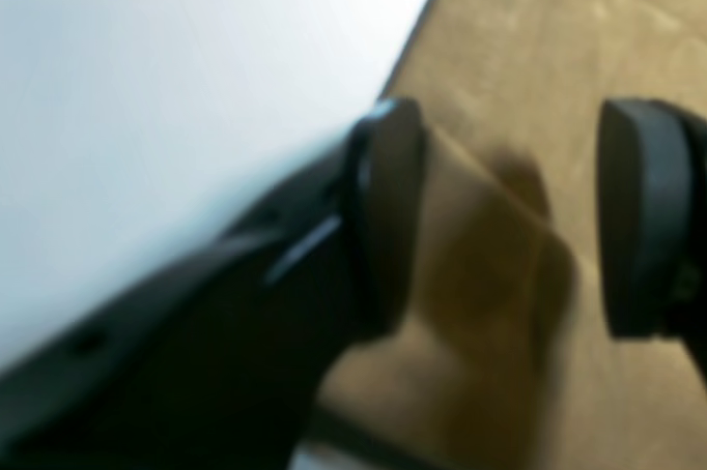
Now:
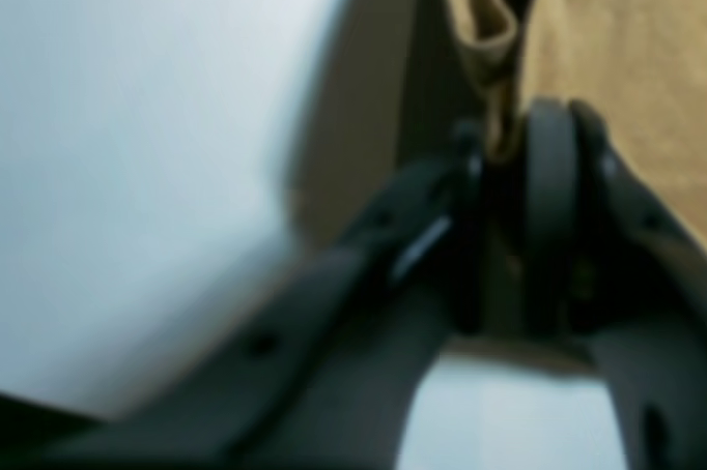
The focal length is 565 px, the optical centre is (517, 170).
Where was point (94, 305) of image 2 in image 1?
out of view
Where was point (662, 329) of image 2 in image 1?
on the gripper
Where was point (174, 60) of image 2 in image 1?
out of view
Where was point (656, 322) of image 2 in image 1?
on the gripper
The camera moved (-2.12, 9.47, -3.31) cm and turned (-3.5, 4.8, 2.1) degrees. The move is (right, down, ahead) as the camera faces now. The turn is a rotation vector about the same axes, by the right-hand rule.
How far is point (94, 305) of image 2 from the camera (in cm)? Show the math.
Same point in image 1: out of view, so can't triangulate
Depth ≈ 11.3 cm
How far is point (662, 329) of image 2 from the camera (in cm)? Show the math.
Same point in image 1: it moves with the camera, so can't triangulate
Depth ≈ 7.6 cm
